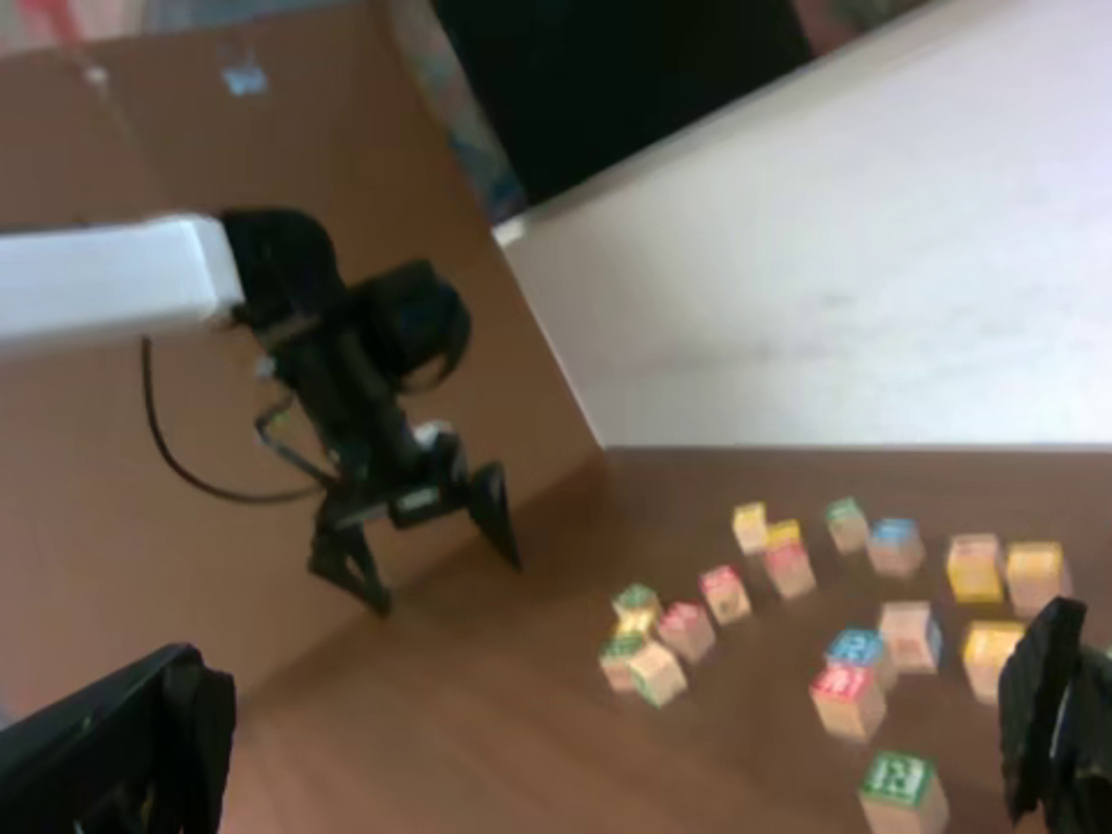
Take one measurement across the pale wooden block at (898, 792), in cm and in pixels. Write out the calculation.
Physical span ≈ 4.2 cm
Edge pixels: (860, 792), (944, 792)
Apparent span = 944 - 860 = 84 px
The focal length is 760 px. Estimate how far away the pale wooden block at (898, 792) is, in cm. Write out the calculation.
Depth = focal length · physical span / apparent span = 760 · 4.2 / 84 = 38.0 cm
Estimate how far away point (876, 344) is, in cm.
75.7
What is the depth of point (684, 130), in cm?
82.2
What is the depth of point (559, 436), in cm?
120.6
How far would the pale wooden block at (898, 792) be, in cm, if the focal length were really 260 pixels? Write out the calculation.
Depth = focal length · physical span / apparent span = 260 · 4.2 / 84 = 13.0 cm
